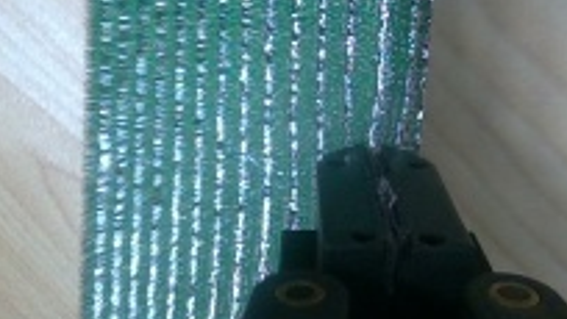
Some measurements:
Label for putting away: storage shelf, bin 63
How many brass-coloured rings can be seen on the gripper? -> Two brass-coloured rings can be seen on the gripper.
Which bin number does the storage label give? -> Bin 63.
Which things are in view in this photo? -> A green item with shiny silver stripes, a dark gripper and a pale wood-grain surface are in view.
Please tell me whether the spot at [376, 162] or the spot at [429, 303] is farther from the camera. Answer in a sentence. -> For the spot at [376, 162] versus the spot at [429, 303], the deeper object is the spot at [376, 162].
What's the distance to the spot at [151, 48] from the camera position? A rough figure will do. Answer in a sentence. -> From the lens, the spot at [151, 48] is about 141 millimetres away.
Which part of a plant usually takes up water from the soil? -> The roots usually take up water from the soil.
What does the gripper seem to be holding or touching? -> The gripper seems to be pinching one edge of a green item with silver stripes.
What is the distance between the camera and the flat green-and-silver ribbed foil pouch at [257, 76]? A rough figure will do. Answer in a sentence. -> In camera coordinates, the flat green-and-silver ribbed foil pouch at [257, 76] has a depth of 128 millimetres.
